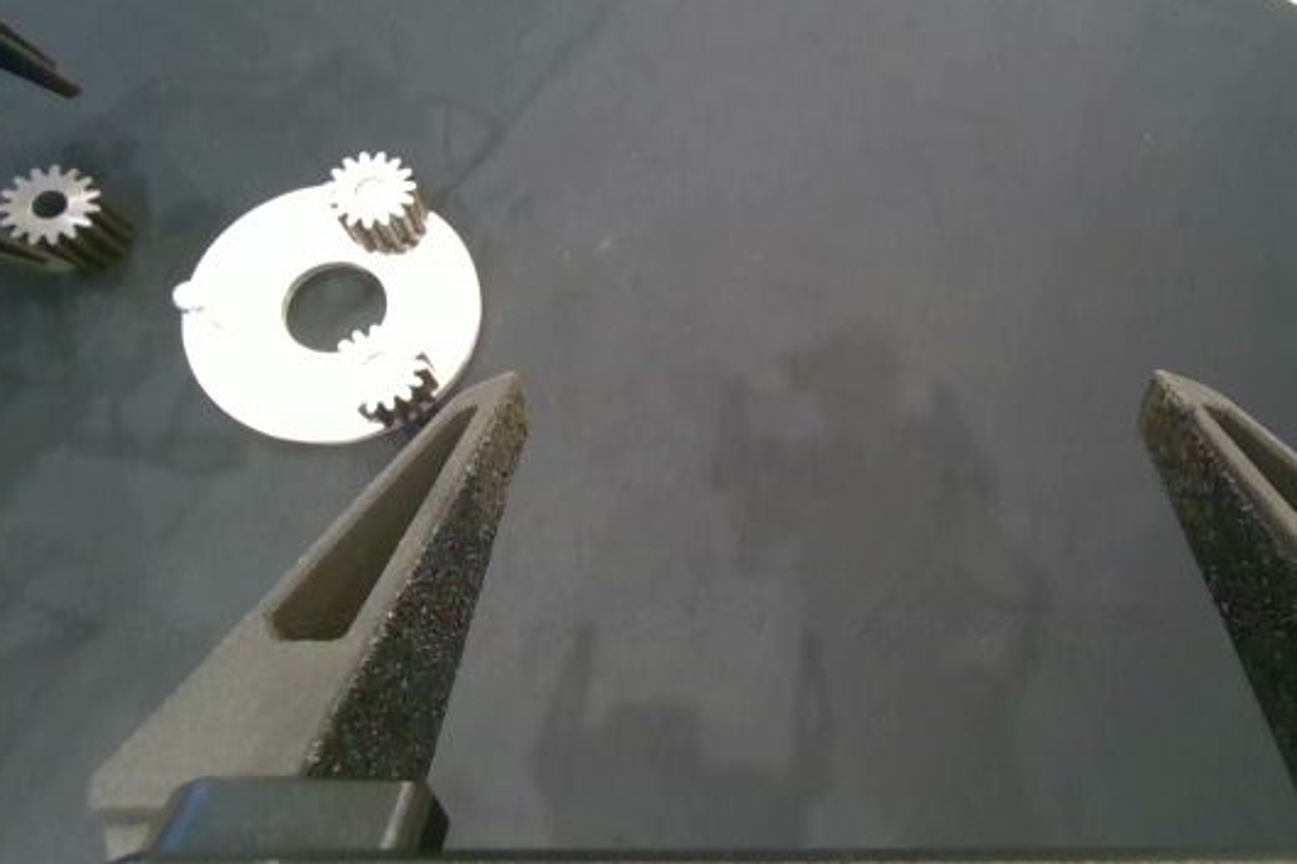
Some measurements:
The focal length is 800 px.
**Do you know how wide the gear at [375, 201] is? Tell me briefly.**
Something like 1.5 inches.

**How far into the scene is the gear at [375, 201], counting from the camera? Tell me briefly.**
Somewhere near 14.9 inches.

